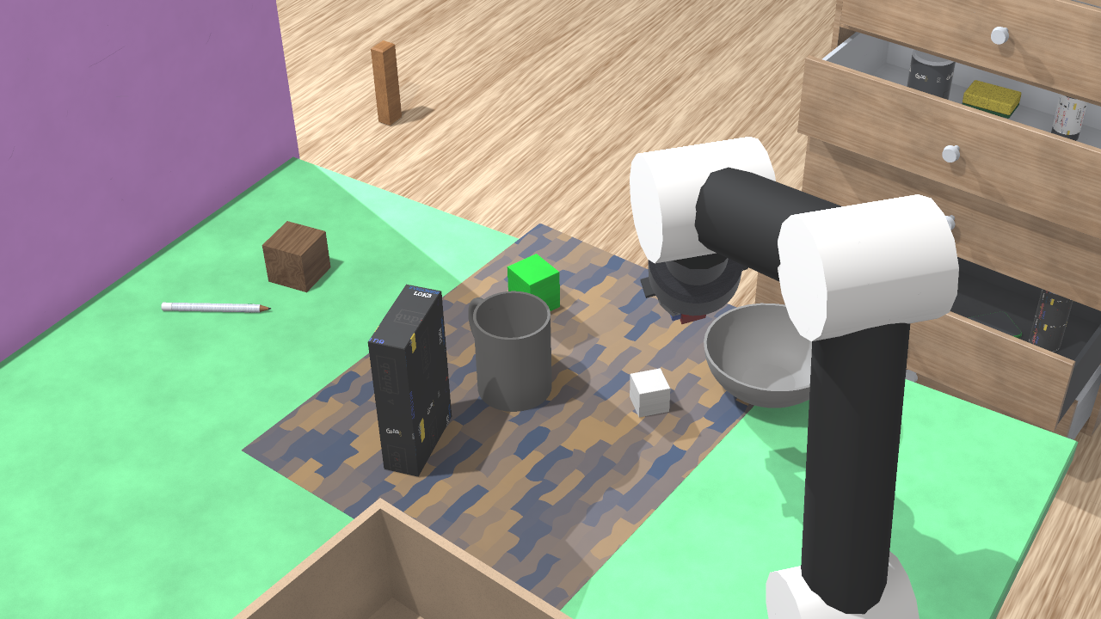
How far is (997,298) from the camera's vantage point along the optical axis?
8.362 feet

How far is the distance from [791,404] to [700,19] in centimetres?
254.4

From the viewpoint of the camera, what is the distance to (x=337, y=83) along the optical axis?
11.675ft

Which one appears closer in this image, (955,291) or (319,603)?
(955,291)

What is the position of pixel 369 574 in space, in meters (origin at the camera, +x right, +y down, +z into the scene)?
(-0.159, 0.233, 1.222)

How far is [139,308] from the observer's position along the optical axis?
1.61 m

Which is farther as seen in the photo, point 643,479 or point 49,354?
point 49,354

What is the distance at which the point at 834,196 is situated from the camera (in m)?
2.49

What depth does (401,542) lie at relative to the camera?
120.1cm

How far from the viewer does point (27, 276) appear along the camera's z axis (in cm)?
153.3

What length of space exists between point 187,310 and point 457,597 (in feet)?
1.93

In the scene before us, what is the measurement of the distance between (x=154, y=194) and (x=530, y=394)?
0.54 metres

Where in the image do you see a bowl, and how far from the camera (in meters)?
(759, 356), 1.517 meters

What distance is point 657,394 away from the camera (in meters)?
1.44

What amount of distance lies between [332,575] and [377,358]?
221 millimetres

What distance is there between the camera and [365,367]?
152.2 cm

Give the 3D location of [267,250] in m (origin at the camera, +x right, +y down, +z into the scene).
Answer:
(-0.328, -0.068, 1.615)

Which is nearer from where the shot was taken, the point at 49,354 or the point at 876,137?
the point at 49,354

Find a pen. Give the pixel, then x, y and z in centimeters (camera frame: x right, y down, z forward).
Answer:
(213, 307), at (-38.6, -0.2, 159.7)
